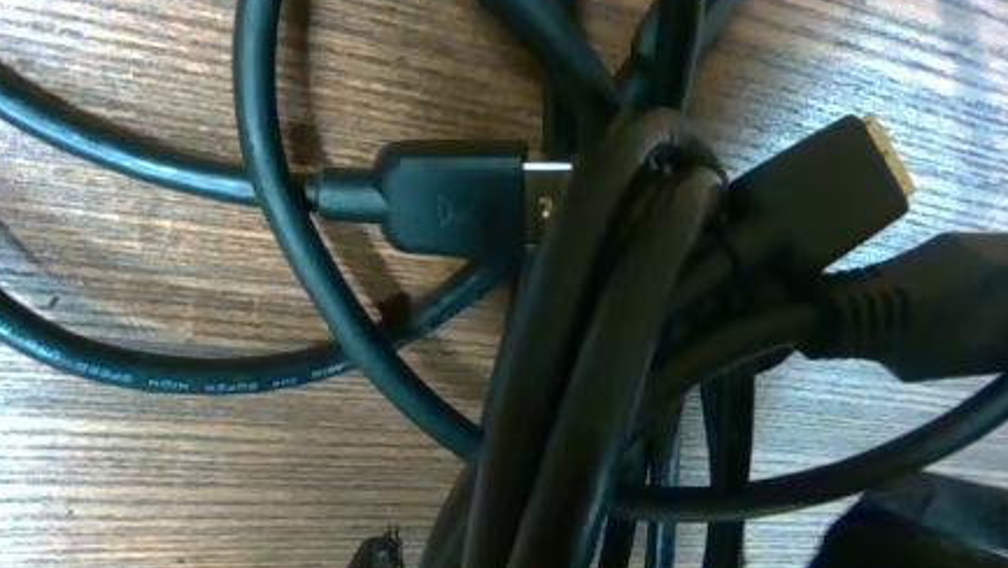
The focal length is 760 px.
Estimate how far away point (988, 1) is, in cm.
13.7
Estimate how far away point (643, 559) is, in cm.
16.3
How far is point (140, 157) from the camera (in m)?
0.11
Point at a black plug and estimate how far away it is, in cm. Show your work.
Position in the image: (939, 313)
Endpoints: (941, 236), (941, 378)
Size in the image = 378 - 236 = 142 px
True size ≈ 1.8 cm
Depth = focal length · true size / size in the image = 760 · 1.8 / 142 = 9.6 cm
